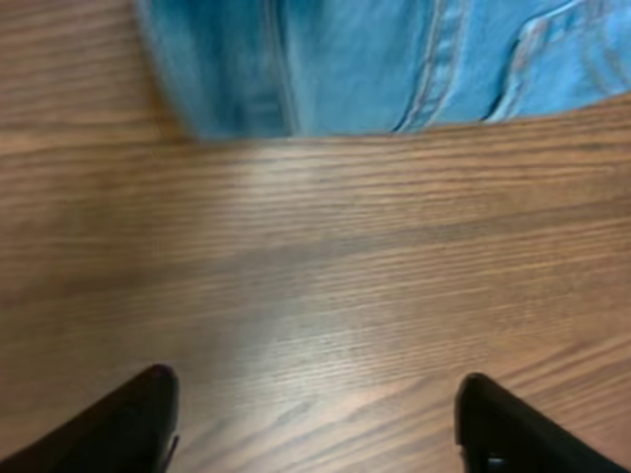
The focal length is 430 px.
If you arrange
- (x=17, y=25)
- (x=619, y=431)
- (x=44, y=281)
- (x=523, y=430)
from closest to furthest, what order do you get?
(x=523, y=430)
(x=17, y=25)
(x=44, y=281)
(x=619, y=431)

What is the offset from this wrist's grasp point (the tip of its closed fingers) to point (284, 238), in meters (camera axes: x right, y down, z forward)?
(-0.016, -0.033, 0.120)

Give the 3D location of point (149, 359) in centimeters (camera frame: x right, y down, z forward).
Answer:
(-8.4, 6.2, 21.7)

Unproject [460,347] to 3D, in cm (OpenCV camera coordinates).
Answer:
(8.6, 6.6, 25.0)

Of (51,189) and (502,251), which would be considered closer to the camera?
(51,189)

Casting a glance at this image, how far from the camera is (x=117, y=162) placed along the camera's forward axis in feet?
0.635

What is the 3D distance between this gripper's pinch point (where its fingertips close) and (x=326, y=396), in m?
0.156

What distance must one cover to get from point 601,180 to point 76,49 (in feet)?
0.908

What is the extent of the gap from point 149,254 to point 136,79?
0.079m

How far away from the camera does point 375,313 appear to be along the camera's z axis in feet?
0.768

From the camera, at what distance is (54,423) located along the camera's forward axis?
21.5 cm

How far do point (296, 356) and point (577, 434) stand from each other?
0.679ft

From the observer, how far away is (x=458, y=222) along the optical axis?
23.1cm

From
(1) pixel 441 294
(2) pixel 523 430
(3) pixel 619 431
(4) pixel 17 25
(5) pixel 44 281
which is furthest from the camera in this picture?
(3) pixel 619 431

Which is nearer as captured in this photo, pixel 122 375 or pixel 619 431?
pixel 122 375

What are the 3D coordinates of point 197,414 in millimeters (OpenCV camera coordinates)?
(-63, 95, 228)

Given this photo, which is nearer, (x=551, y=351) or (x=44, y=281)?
(x=44, y=281)

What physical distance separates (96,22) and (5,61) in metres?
0.040

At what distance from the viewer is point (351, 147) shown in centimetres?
21.1

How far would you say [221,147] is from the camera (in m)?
0.200

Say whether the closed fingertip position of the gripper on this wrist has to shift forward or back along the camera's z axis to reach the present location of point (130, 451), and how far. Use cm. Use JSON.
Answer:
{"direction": "back", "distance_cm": 2.0}

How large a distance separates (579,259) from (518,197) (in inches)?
2.34

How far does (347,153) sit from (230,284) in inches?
3.46

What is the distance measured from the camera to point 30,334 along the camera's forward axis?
0.666 ft

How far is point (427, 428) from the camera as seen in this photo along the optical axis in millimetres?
259

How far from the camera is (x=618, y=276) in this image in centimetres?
26.0

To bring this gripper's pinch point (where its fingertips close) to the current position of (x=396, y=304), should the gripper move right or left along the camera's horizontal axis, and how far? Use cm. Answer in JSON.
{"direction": "right", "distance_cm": 4.4}
